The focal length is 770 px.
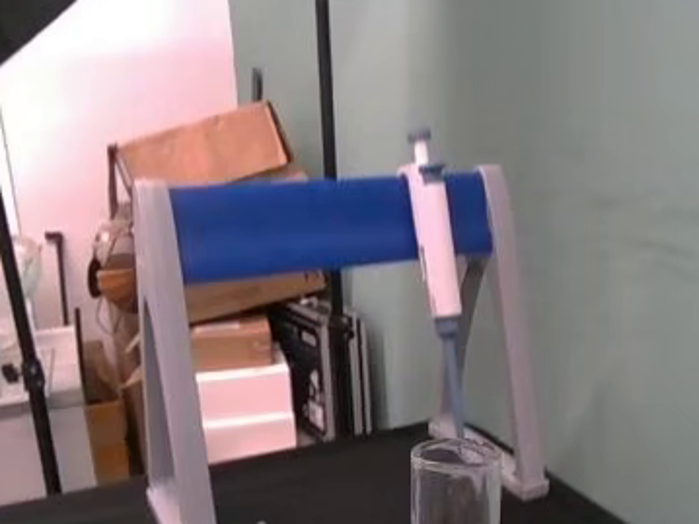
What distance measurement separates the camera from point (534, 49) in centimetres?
109.0

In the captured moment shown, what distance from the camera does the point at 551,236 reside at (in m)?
1.094

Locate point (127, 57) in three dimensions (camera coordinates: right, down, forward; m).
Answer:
(-0.706, -0.650, 2.565)

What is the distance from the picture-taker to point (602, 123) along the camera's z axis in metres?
0.971

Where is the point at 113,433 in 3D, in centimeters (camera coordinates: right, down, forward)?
(-64.4, 47.2, 211.5)

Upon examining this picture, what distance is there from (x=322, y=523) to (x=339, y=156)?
50.56 inches

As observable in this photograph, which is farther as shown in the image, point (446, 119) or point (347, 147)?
point (347, 147)

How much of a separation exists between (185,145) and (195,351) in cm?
45.8

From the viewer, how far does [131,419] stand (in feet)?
6.838

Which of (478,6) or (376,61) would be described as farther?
(376,61)

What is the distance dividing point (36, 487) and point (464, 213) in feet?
2.787

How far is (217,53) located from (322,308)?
1256 mm

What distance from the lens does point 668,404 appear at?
0.905 meters

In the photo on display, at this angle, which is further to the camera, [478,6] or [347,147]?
[347,147]

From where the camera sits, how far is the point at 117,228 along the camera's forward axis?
1.978 meters

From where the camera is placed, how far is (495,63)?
119.0cm

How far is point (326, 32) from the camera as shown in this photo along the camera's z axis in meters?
1.082

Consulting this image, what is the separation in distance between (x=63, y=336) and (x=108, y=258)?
596 millimetres

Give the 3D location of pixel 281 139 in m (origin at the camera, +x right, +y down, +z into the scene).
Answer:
(-0.154, -0.279, 1.810)

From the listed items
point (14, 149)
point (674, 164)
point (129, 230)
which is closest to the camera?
point (674, 164)

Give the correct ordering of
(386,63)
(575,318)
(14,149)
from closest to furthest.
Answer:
(575,318) → (386,63) → (14,149)

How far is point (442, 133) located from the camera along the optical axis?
136.1cm

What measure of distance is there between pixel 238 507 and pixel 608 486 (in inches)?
23.93
